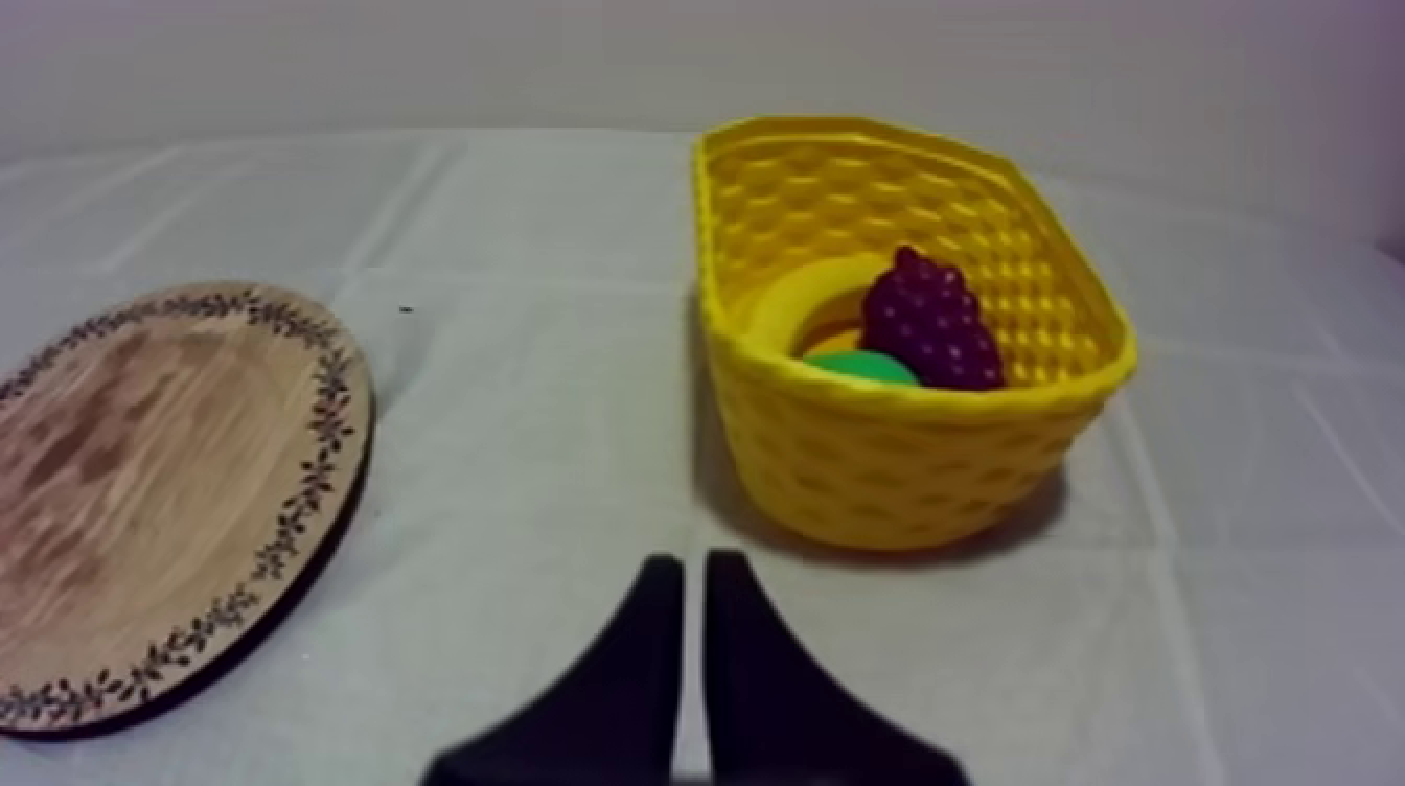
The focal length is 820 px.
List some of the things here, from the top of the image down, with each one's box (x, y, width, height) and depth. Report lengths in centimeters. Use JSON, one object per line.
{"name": "yellow basket", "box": [694, 117, 443, 433], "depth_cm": 28.4}
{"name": "purple grape bunch", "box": [861, 247, 143, 144], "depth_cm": 37.7}
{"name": "round wooden board", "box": [0, 282, 372, 452], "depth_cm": 33.4}
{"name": "green fruit", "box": [805, 351, 115, 36], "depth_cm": 36.6}

